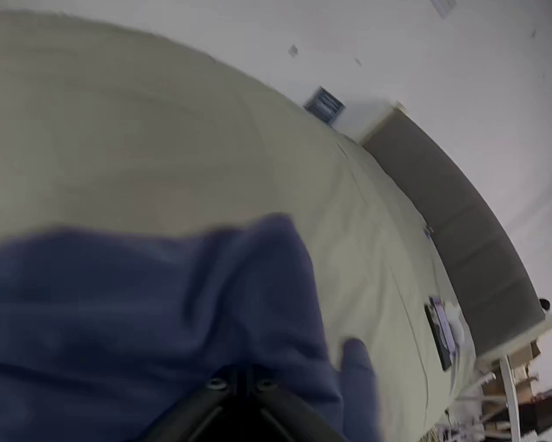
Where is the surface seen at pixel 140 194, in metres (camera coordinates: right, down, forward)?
(-0.107, -0.024, 0.178)

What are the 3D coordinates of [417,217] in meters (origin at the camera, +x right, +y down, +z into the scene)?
(0.550, -0.032, 0.871)

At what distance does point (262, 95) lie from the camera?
2.104 feet

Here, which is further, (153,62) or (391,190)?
(391,190)

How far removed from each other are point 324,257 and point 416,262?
0.47 metres

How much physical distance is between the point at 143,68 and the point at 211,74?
0.21m

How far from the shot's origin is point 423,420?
25.3cm

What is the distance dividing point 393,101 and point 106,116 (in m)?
1.38

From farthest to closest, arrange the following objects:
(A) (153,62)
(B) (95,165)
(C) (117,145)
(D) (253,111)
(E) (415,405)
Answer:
(D) (253,111)
(A) (153,62)
(E) (415,405)
(C) (117,145)
(B) (95,165)

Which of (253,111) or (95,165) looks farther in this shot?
(253,111)

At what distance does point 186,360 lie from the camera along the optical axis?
0.363 ft

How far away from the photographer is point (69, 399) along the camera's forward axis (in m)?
0.07

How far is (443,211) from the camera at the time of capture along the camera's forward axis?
32.61 inches

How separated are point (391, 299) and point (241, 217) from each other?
297 mm

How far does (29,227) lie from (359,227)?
1.539 feet

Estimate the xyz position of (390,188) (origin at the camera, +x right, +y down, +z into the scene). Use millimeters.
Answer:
(447, -135, 907)

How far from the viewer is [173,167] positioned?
224 millimetres

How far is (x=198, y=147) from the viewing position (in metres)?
0.27

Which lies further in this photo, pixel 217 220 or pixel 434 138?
pixel 434 138

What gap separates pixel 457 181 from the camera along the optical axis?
0.82 meters

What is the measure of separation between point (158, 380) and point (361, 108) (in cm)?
137.7

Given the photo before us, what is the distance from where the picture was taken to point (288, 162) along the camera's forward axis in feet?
1.36

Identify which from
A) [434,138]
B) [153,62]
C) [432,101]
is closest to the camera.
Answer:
[153,62]
